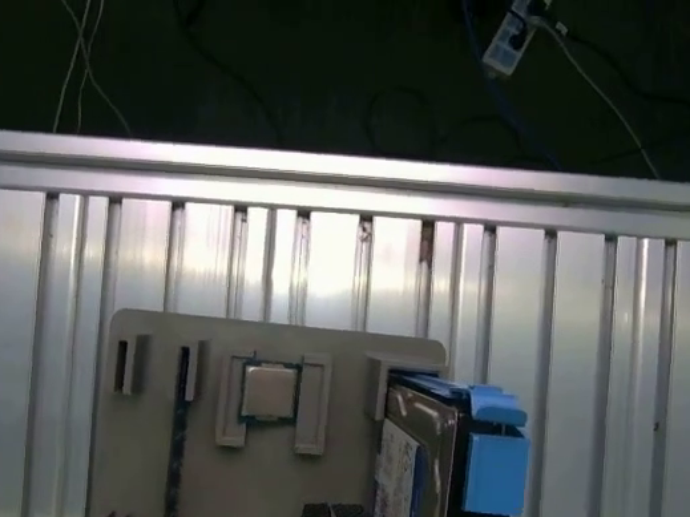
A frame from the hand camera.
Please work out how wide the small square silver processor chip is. 3.0 cm.
